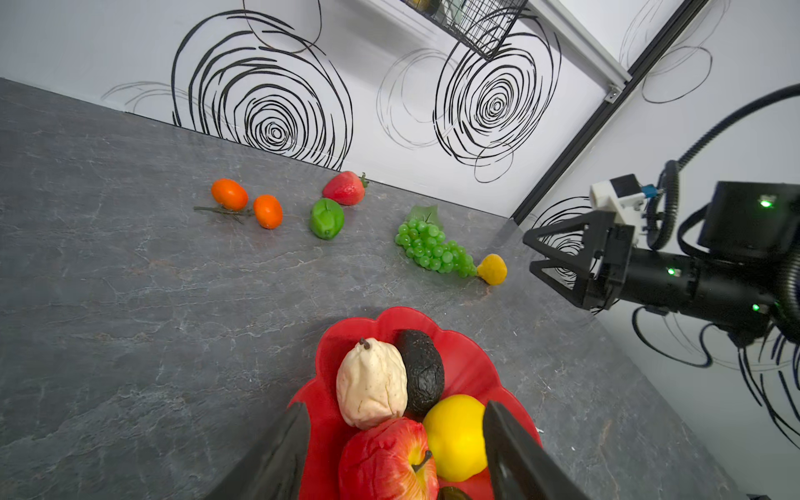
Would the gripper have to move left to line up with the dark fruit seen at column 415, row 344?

No.

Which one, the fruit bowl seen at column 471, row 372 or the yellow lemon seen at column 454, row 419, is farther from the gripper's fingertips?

The fruit bowl.

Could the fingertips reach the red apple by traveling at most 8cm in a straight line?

No.

